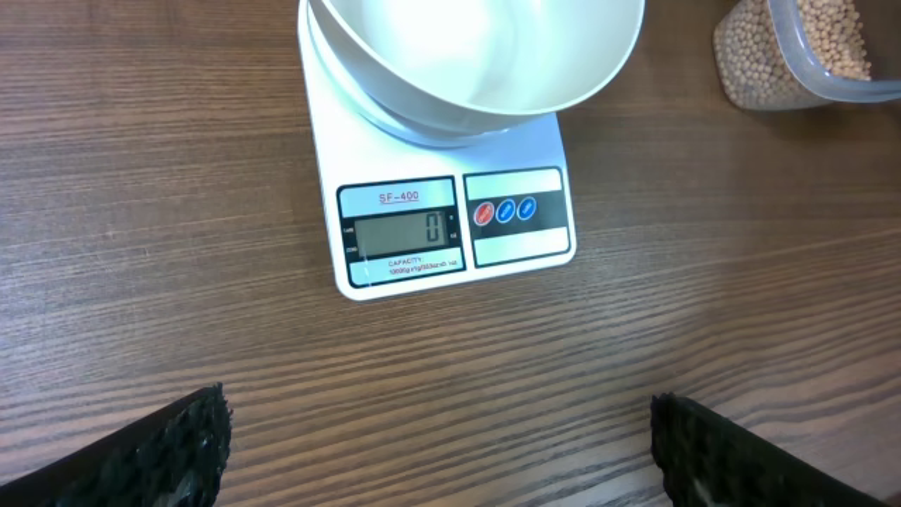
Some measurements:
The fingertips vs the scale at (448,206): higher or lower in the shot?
lower
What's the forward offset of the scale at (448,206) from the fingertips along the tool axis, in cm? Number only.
17.7
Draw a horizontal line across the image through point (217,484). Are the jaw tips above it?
yes
